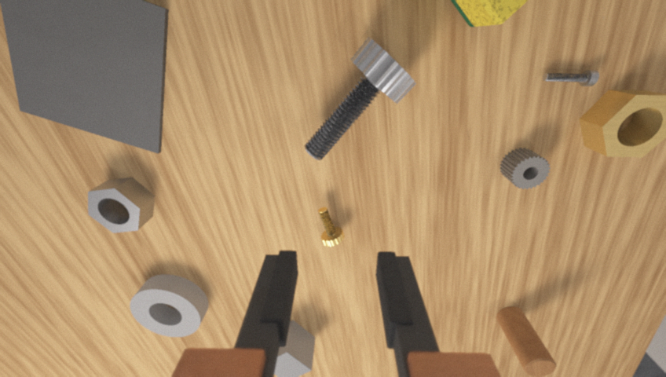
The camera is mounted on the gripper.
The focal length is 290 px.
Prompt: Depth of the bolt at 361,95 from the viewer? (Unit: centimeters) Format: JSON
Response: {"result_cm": 17.1}

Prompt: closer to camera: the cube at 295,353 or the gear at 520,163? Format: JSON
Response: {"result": "gear"}

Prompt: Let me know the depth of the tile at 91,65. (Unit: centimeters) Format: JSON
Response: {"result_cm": 19.0}

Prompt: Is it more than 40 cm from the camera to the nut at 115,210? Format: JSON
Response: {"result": false}

